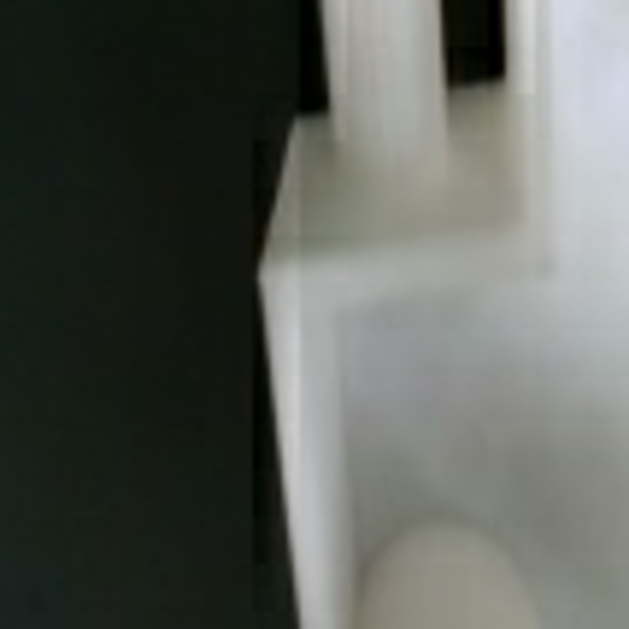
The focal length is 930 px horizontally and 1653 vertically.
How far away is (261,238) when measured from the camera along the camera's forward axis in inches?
5.55

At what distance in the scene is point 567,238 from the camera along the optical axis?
0.134 metres

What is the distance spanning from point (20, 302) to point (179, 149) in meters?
0.029

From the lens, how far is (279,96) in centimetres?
13.5

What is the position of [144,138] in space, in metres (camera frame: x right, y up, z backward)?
(-0.024, 0.014, -0.139)

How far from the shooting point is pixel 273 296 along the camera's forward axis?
0.107 m

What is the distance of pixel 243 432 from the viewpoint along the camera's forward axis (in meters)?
0.150

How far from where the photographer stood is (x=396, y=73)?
0.375 ft

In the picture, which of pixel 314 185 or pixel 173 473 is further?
pixel 173 473

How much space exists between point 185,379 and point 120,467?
1.4 cm

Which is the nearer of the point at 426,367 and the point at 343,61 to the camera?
the point at 343,61

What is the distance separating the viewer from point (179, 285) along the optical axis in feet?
0.474

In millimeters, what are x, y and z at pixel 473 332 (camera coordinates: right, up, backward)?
(24, -1, -139)

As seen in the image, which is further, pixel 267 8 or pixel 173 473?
pixel 173 473

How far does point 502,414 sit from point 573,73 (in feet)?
0.105

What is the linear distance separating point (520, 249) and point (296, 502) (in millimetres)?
31

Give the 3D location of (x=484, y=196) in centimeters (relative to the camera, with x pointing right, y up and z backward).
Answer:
(2.0, 0.8, -10.9)

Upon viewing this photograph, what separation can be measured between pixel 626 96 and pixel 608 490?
0.036m

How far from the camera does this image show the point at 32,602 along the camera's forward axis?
0.162m

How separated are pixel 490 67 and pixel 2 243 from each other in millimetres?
73

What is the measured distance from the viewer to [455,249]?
0.339 ft
